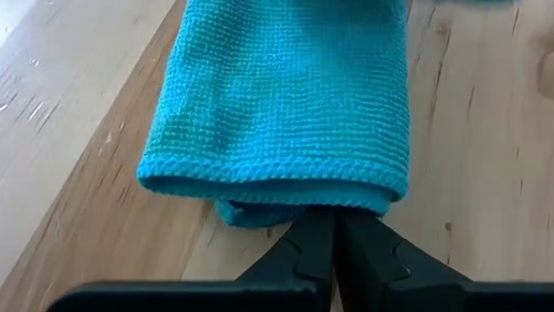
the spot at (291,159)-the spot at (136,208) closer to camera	spot at (291,159)
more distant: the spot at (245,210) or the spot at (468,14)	spot at (468,14)
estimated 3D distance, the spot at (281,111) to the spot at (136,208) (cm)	5.3
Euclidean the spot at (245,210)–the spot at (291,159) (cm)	2.2
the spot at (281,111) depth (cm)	9.1
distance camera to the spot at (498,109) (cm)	12.2
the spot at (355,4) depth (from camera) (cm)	10.3
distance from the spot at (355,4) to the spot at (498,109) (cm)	6.7
